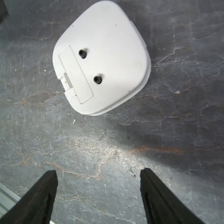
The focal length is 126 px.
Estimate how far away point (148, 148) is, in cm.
14.4
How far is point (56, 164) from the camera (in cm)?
19.5
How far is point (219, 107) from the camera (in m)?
0.12
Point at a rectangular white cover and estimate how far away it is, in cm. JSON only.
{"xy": [76, 75], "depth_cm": 13.4}
